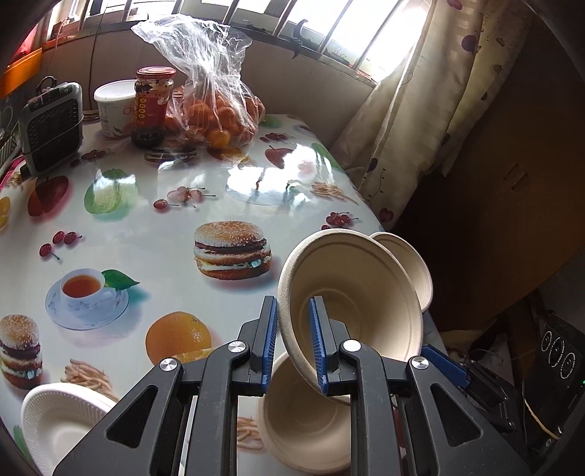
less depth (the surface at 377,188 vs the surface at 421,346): The surface at 421,346
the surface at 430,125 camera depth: 16.8 in
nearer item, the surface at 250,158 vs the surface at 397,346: The surface at 397,346
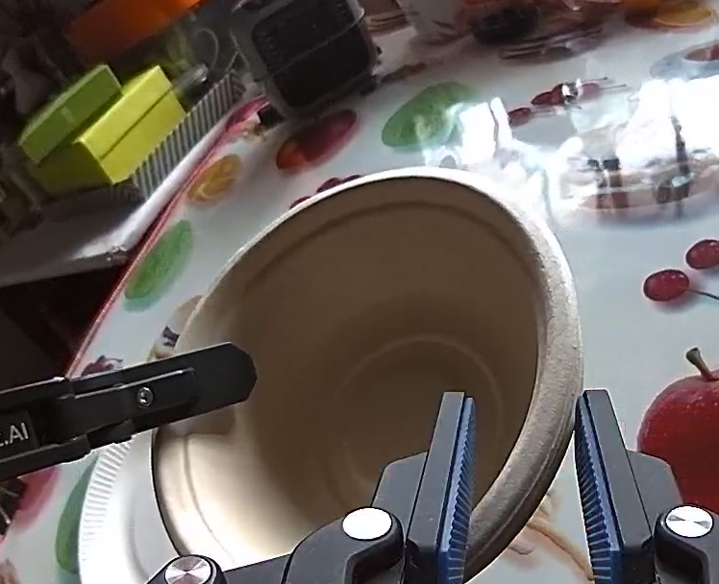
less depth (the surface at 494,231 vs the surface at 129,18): The surface at 494,231
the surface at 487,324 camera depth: 6.8 in
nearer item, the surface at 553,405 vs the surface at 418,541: The surface at 418,541
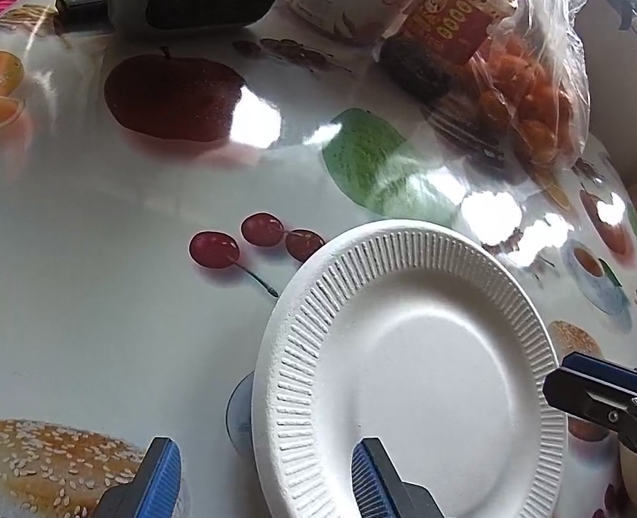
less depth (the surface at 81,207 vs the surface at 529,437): The surface at 81,207
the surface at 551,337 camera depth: 9.7 in
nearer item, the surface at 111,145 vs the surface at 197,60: The surface at 111,145
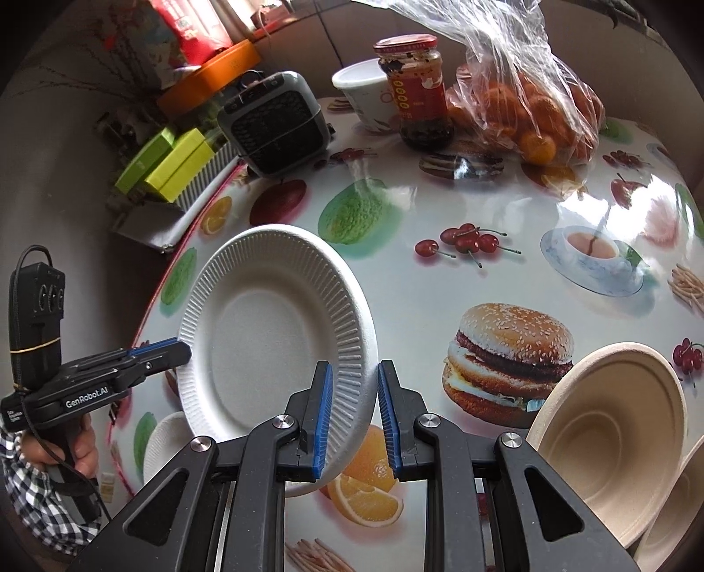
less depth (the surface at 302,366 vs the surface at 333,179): The surface at 302,366
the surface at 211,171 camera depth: 17.6 in
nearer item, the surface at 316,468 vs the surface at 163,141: The surface at 316,468
